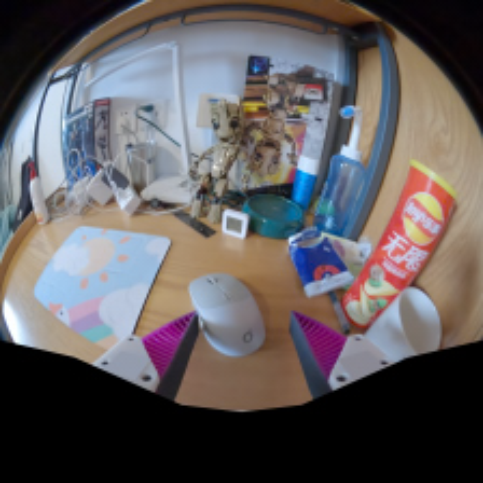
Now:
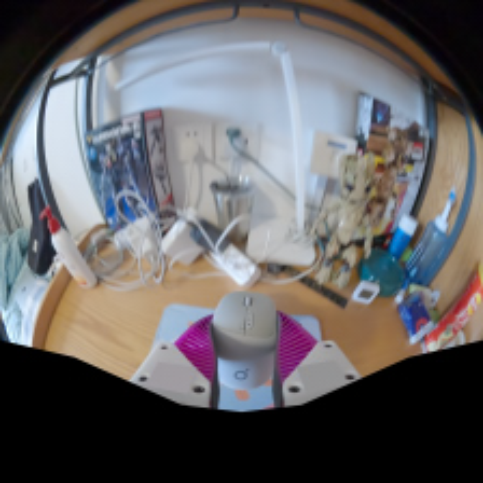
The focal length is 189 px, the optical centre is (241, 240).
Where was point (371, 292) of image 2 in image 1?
[239, 221]
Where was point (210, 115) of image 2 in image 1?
[136, 99]
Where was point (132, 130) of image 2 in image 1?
[87, 113]
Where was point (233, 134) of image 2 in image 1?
[147, 109]
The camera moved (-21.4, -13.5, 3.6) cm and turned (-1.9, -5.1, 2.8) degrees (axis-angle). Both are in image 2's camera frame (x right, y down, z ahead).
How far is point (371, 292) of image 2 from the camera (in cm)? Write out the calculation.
Match in image 1: (239, 221)
Lens distortion: too large to triangulate
Depth ~ 27.3 cm
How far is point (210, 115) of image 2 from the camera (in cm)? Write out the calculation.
Match in image 1: (136, 99)
Lens distortion: too large to triangulate
Depth ~ 31.5 cm
